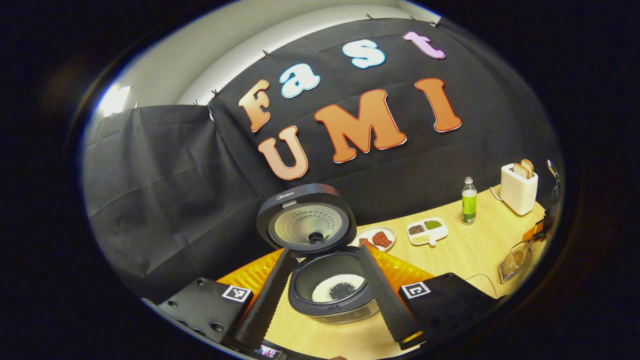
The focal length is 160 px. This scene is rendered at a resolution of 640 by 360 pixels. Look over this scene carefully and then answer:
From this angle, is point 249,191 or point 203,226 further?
point 249,191

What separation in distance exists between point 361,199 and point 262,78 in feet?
3.316

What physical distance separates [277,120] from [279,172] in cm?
36.2

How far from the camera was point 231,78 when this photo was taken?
86.1cm

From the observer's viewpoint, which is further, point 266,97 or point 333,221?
point 266,97

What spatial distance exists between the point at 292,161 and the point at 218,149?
0.582 metres

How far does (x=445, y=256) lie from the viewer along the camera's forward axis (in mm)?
336

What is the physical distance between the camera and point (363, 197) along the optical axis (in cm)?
77.4

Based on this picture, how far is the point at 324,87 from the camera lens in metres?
0.643

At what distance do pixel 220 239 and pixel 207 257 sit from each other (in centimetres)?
14.8

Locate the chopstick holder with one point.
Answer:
[515,255]

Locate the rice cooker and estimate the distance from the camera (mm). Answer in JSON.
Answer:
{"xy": [334, 292], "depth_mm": 352}

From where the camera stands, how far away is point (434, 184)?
58.3 centimetres

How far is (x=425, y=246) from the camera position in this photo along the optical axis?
17.37 inches

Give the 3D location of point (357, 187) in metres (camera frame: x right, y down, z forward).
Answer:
(0.182, 0.030, 0.768)

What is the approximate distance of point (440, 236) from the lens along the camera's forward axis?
0.435 m

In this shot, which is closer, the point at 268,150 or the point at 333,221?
the point at 333,221

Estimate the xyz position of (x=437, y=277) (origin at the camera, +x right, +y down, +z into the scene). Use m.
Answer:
(0.072, 0.068, 0.061)

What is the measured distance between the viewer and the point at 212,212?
0.726 m
